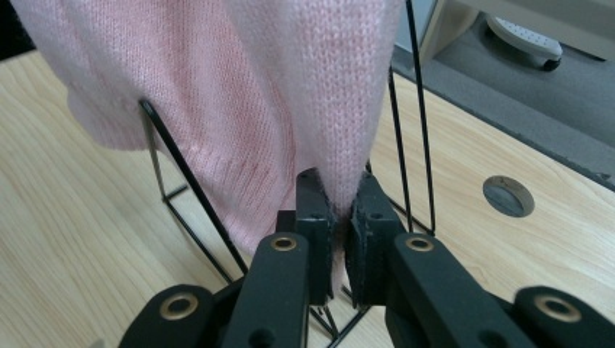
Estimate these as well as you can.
What's the depth of pixel <77, 260> in this frame? In metres, please. Roughly is fine. Leave out the unit. -> 0.25
For pixel <443, 195> and pixel <599, 86>, whose distance to the camera is larger? -> pixel <599, 86>
between pixel <65, 190> and pixel <256, 224> which is further from camera -> pixel <65, 190>
distance camera pixel <556, 180>
In metres, please. Roughly is fine. Leave out the unit. -> 0.33
What's the camera depth reading for pixel <586, 123>? In metres, please. Roughly is fine. Leave out the unit. -> 1.26
How far does pixel <556, 180> sit from pixel <599, 86>? In metres, please. Roughly is fine. Leave out the unit. -> 1.57
Any idea how far pixel <77, 260> is from pixel <65, 190>? In metres, please. Roughly is fine. Leave out the unit. -> 0.08
